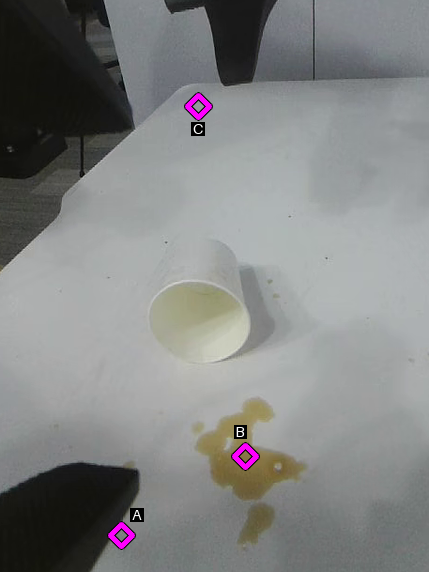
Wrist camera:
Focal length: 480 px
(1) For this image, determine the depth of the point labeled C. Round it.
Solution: 30 inches.
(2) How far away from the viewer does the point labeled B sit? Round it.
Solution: 11 inches.
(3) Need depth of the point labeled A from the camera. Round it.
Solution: 10 inches.
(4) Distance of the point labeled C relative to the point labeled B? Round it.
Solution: 24 inches.
